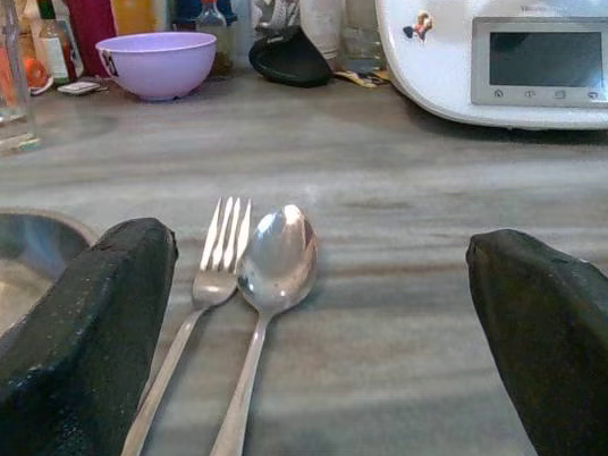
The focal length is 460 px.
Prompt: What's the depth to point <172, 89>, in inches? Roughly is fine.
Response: ~21 inches

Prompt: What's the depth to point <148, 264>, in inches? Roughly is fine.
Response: ~3 inches

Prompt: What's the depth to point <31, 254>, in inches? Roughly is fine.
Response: ~9 inches

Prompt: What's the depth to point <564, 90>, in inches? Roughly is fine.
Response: ~15 inches

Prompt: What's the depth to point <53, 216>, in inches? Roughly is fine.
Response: ~9 inches

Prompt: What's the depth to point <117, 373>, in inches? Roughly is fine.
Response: ~3 inches

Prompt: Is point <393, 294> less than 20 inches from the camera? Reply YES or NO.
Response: YES

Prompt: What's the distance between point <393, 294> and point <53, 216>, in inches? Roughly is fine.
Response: ~7 inches

